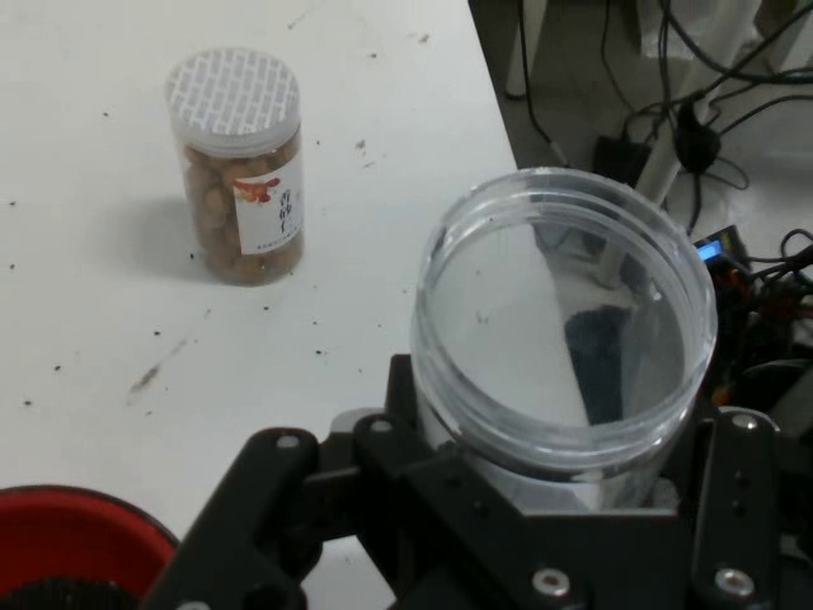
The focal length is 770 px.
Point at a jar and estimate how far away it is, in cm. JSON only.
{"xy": [233, 98], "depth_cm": 37.4}
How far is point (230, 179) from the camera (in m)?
0.386
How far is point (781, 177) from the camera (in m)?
1.394
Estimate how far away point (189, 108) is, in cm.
36.8
